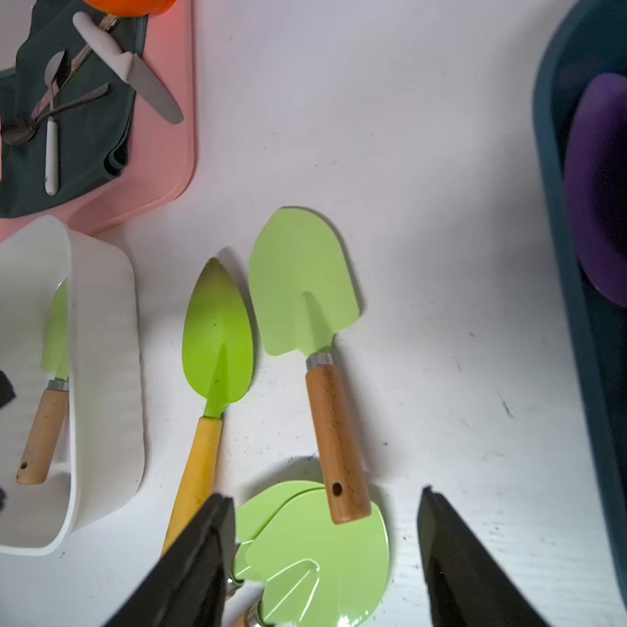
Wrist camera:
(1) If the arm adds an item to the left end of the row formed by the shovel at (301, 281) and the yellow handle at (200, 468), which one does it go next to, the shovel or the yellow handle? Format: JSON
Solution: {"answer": "the yellow handle"}
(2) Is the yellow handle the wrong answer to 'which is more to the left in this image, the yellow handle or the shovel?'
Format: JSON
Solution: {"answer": "no"}
